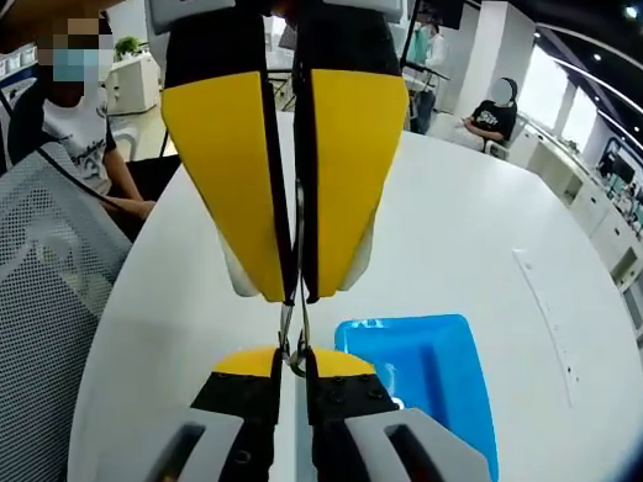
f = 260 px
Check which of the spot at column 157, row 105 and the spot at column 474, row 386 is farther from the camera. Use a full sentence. Of the spot at column 157, row 105 and the spot at column 474, row 386, the more remote from the camera is the spot at column 157, row 105.
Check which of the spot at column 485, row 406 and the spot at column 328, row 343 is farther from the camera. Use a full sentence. Of the spot at column 485, row 406 and the spot at column 328, row 343, the more remote from the camera is the spot at column 328, row 343.
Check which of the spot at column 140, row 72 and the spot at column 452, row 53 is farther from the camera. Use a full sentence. Of the spot at column 140, row 72 and the spot at column 452, row 53, the more remote from the camera is the spot at column 452, row 53.
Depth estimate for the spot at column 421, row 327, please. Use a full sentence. The photo places the spot at column 421, row 327 at a depth of 20.0 centimetres.
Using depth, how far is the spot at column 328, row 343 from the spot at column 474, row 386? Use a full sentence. The direct distance between the spot at column 328, row 343 and the spot at column 474, row 386 works out to 13.7 centimetres.
